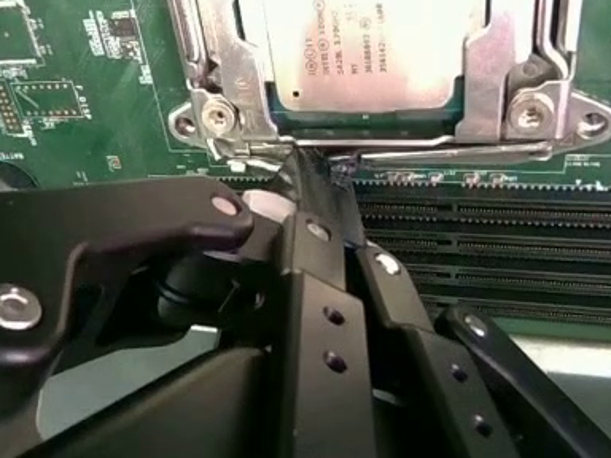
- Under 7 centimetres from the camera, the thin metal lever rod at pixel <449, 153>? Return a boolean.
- false
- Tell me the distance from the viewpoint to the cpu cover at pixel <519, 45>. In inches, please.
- 4.9 inches
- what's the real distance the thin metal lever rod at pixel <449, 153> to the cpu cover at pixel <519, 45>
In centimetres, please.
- 2.9 centimetres
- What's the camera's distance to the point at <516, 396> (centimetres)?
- 10.5 centimetres
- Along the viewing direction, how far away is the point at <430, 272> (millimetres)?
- 166 millimetres
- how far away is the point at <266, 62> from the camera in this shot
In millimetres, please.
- 137 millimetres
